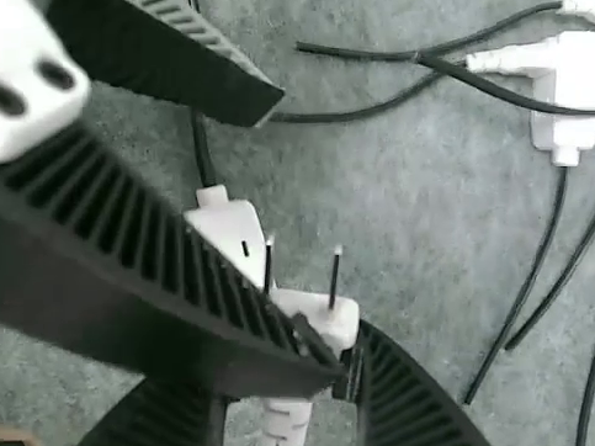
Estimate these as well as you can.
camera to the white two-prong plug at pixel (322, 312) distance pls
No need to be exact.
Close to 11cm.
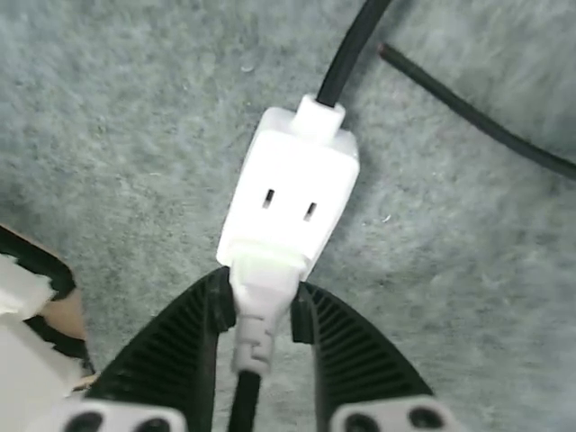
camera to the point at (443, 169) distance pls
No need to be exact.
Close to 10cm.
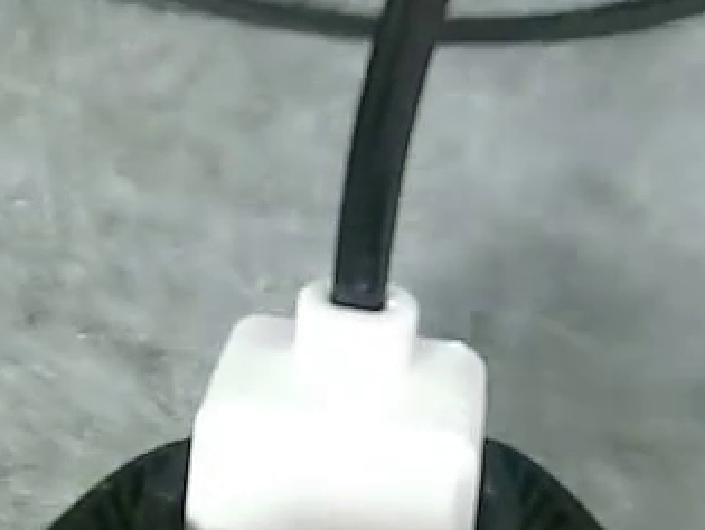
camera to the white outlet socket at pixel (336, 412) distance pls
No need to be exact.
Close to 11cm.
